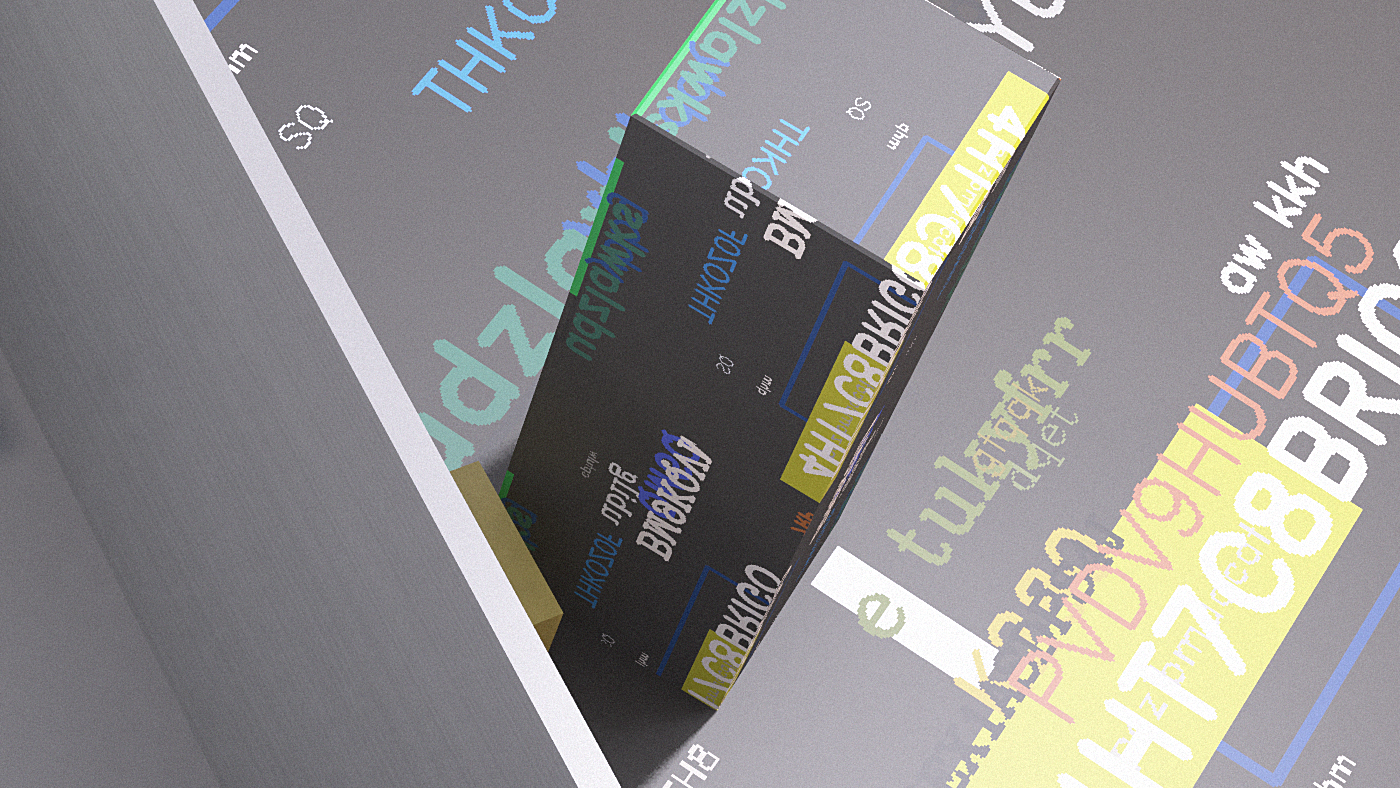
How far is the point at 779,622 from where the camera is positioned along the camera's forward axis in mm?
1037

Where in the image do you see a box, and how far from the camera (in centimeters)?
(756, 313), 88.1 centimeters

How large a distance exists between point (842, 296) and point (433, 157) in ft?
0.836

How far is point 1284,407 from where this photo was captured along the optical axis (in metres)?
1.107

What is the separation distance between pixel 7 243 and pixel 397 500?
23.3cm

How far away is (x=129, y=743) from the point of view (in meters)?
0.977

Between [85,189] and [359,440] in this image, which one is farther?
[85,189]

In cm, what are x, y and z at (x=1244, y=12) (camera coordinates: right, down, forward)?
(16.3, -11.4, 117.7)

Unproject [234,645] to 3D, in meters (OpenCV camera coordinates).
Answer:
(-0.110, 0.059, 0.926)

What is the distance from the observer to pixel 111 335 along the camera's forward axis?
0.933 m

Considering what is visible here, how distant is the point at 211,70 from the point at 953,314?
331mm

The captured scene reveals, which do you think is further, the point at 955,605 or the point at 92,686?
the point at 955,605

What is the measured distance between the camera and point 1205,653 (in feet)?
3.479

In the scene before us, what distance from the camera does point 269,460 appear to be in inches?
33.76

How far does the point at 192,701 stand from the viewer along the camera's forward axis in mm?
973

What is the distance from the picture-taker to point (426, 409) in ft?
3.436

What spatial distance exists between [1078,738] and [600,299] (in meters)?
0.212
